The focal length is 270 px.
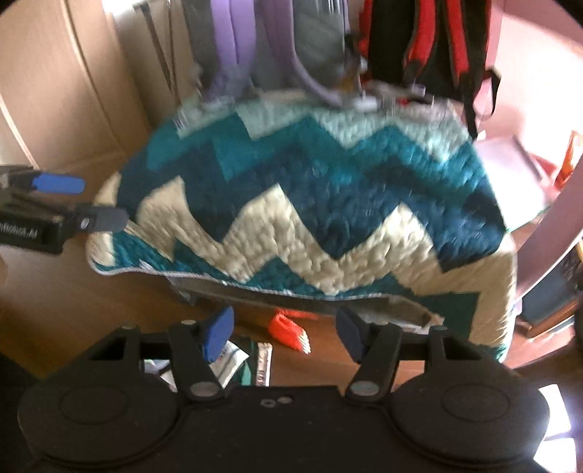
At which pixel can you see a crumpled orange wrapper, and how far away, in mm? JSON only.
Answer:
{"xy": [292, 330], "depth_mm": 526}

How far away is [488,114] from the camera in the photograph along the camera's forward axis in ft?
1.311

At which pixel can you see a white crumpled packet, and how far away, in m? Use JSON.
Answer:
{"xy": [229, 358], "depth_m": 0.536}

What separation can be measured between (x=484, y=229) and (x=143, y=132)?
2.988 feet

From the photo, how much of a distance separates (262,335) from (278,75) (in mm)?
546

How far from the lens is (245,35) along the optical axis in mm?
328

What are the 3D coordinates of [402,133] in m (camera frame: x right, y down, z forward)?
(0.188, -0.183, 0.377)

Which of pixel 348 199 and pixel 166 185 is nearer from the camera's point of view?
pixel 348 199

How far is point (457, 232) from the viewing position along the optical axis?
260mm

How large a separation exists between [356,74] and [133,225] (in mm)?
465

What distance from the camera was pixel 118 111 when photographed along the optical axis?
0.660 metres

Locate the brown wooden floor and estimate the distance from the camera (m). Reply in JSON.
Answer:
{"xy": [73, 309], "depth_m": 0.689}

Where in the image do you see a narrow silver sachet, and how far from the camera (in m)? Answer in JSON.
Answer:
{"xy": [263, 361], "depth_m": 0.554}

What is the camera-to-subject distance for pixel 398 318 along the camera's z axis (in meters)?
0.484

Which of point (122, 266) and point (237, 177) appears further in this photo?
point (122, 266)

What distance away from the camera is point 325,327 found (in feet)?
1.926

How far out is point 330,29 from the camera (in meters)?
0.358

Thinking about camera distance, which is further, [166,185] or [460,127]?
[460,127]

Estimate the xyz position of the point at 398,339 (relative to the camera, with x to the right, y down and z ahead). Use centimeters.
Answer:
(3.8, 3.0, 8.1)

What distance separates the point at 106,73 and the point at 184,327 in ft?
2.820

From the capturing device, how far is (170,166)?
0.374 m
